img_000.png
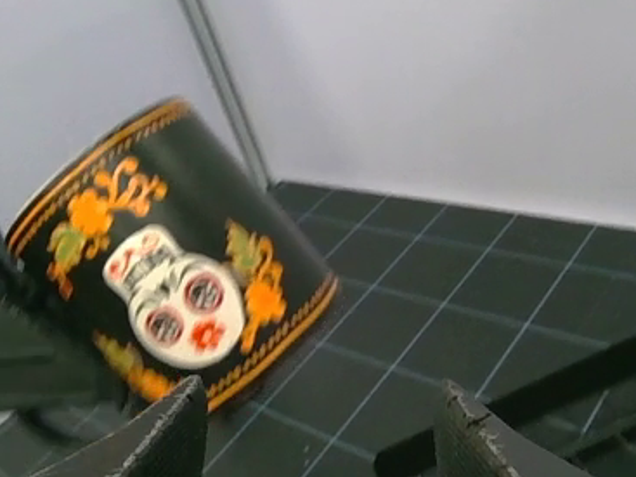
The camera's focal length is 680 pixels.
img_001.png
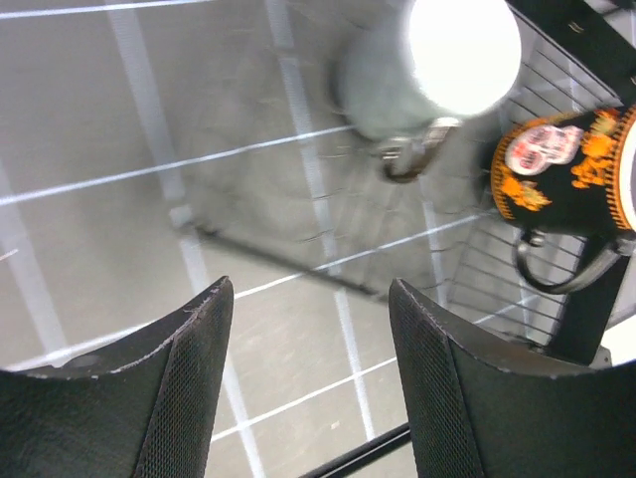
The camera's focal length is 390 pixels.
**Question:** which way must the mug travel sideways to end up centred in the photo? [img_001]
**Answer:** left

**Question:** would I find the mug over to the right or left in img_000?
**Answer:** left

